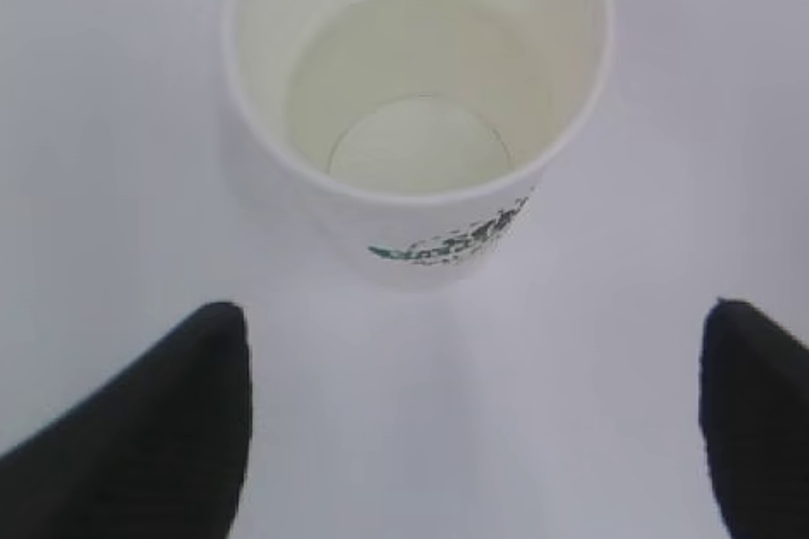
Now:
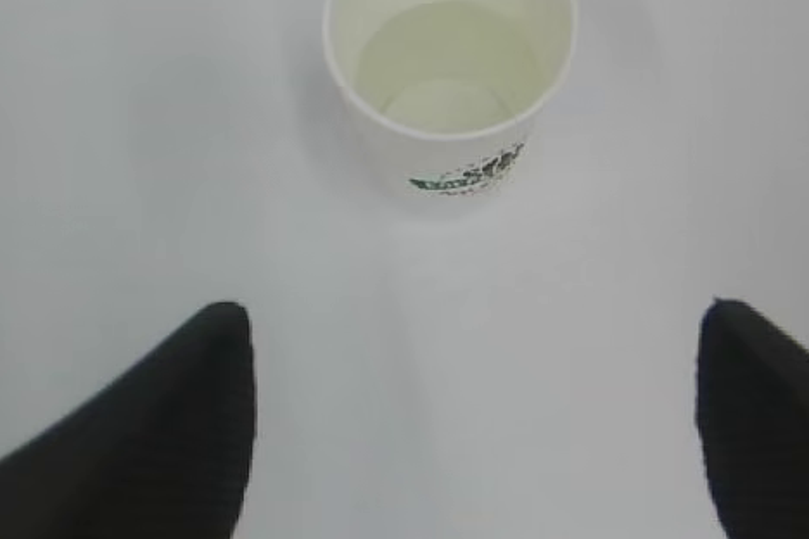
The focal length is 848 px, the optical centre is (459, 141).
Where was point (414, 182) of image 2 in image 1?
[375, 251]
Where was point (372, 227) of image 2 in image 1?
[326, 300]
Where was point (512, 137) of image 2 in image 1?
[514, 192]
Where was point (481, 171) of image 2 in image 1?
[470, 237]
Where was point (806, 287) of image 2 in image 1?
out of view
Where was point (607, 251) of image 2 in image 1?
[640, 327]
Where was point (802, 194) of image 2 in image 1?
out of view
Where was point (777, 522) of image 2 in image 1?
on the gripper
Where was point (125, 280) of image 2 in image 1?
out of view
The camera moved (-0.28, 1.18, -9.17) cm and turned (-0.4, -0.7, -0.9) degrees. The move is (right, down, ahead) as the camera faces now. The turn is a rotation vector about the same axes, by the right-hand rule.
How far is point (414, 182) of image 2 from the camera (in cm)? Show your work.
Same point in image 1: (375, 251)
Lens distortion: small
Corrected for the turn = (375, 251) rotated by (0.4, 0.7, 0.9) degrees = (384, 244)
Disparity in y = 244 - 182 = 62 px
Pixels from centre = 244 - 141 = 103 px
Depth = (focal length * move down - pixels from centre * move ahead) / disparity = (848 * 1.18 - 103 * (-9.17)) / 62 = (1000.64 - (-944.51)) / 62 = 1945.15 / 62 = 31.4 cm
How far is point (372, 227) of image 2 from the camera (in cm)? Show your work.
Same point in image 1: (326, 300)
Lens distortion: small
Corrected for the turn = (326, 300) rotated by (0.4, 0.7, 0.9) degrees = (334, 292)
Disparity in y = 292 - 227 = 65 px
Pixels from centre = 292 - 141 = 151 px
Depth = (focal length * move down - pixels from centre * move ahead) / disparity = (848 * 1.18 - 151 * (-9.17)) / 65 = (1000.64 - (-1384.67)) / 65 = 2385.31 / 65 = 36.7 cm
